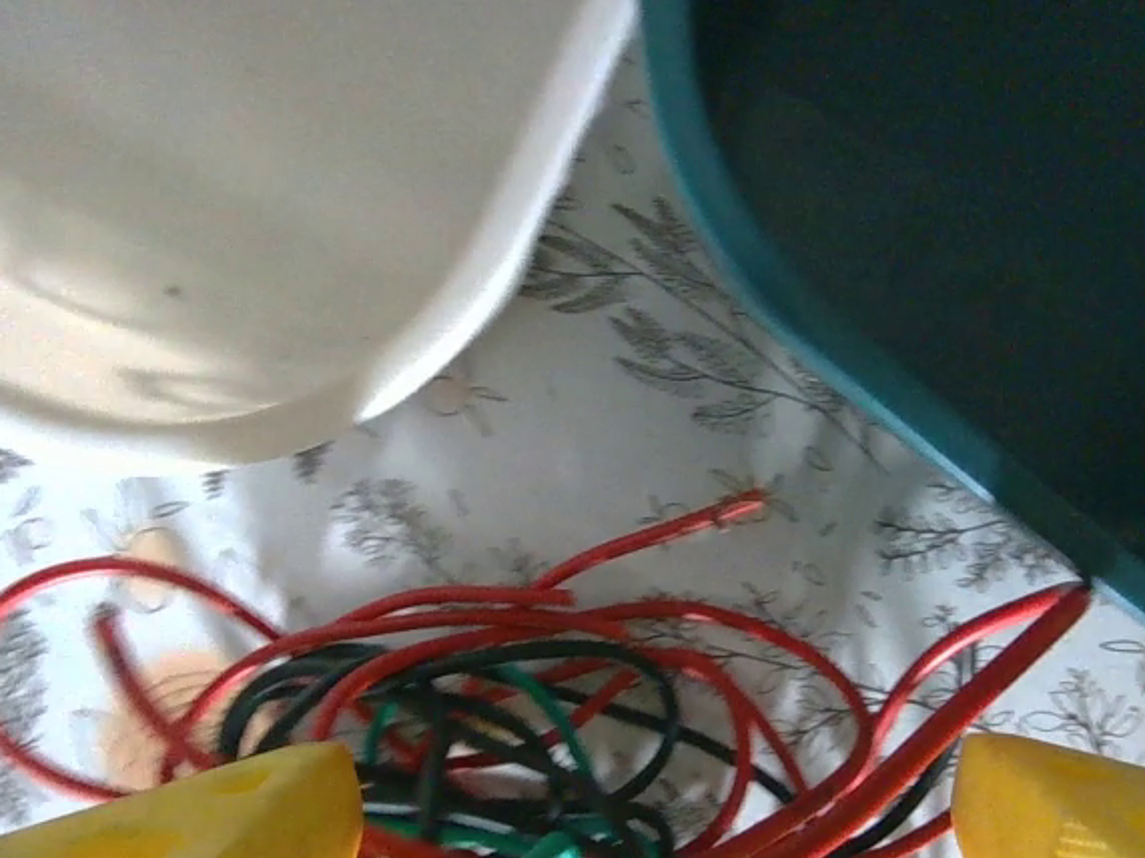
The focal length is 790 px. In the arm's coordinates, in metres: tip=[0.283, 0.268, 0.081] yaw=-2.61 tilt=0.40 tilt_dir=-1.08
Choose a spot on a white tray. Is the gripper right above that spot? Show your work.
White tray: pixel (273, 205)
Spot straight below the gripper: (647, 649)
Error right in the picture ≈ -0.072 m
Error up in the picture ≈ 0.087 m
Picture right, in the arm's axes = (cos(yaw), sin(yaw)) = (cos(-2.61), sin(-2.61)) = (-0.862, -0.507)
Picture up, in the arm's axes = (-sin(yaw), cos(yaw)) = (0.507, -0.862)
Move = error right × picture right + error up × picture up = -0.072 × (-0.862, -0.507) + 0.087 × (0.507, -0.862) = (0.106, -0.038) m
Target = tip + move = (0.283, 0.268) + (0.106, -0.038) = (0.389, 0.230) m
Distance to move = √(0.106² + (-0.038)²) = 0.113 m
Lined up (within 0.02 m)? 0.113 ≥ 0.02, so no
